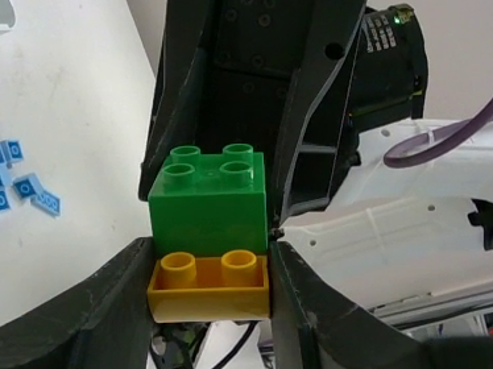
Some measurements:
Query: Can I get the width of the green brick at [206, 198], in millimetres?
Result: 32 millimetres
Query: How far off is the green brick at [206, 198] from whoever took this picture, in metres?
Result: 0.141 metres
